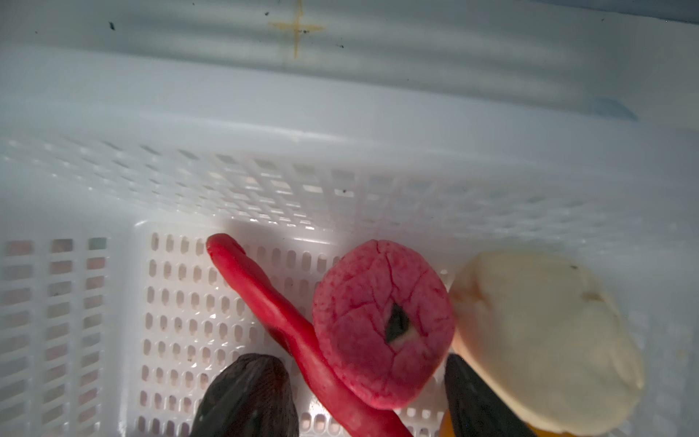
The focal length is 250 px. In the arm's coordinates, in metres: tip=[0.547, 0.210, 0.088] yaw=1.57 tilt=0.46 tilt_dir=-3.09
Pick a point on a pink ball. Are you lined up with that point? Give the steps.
Pink ball: at (382, 321)
Where the gripper would land: (352, 369)
Gap right in the image ≈ 0.011 m
Gap up in the image ≈ 0.017 m
Image right, in the arm's axes = (cos(yaw), sin(yaw)) = (cos(1.57), sin(1.57)) = (0.001, 1.000)
Image up, in the arm's axes = (-sin(yaw), cos(yaw)) = (-1.000, 0.001)
Move = gap right × image right + gap up × image up = 0.011 × (0.001, 1.000) + 0.017 × (-1.000, 0.001) = (-0.017, 0.011) m
Target = tip + move = (0.547, 0.210) + (-0.017, 0.011) = (0.530, 0.221) m
Length of the move = √((-0.017)² + 0.011²) = 0.02025 m
Lined up (within 0.02 m)? 0.02025 ≥ 0.02, so no
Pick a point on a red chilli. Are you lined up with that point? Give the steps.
Red chilli: at (287, 321)
Where the gripper would land: (352, 369)
Gap right in the image ≈ -0.034 m
Gap up in the image ≈ 0.005 m
Image right, in the arm's axes = (cos(yaw), sin(yaw)) = (cos(1.57), sin(1.57)) = (0.001, 1.000)
Image up, in the arm's axes = (-sin(yaw), cos(yaw)) = (-1.000, 0.001)
Move = gap right × image right + gap up × image up = -0.034 × (0.001, 1.000) + 0.005 × (-1.000, 0.001) = (-0.005, -0.034) m
Target = tip + move = (0.547, 0.210) + (-0.005, -0.034) = (0.542, 0.176) m
Length of the move = √((-0.005)² + (-0.034)²) = 0.034 m
Lined up (within 0.02 m)? 0.034 ≥ 0.02, so no
